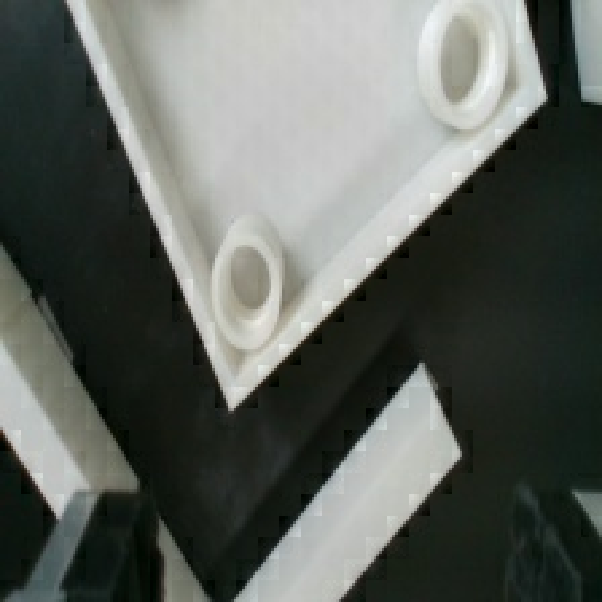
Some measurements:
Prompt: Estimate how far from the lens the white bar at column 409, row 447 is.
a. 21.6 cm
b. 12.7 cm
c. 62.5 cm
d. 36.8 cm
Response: a. 21.6 cm

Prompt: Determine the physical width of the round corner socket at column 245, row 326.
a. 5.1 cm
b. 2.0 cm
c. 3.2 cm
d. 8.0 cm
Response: c. 3.2 cm

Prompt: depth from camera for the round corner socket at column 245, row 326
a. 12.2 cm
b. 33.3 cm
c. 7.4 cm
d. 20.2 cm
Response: d. 20.2 cm

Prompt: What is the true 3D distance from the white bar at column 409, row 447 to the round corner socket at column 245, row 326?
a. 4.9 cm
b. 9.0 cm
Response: b. 9.0 cm

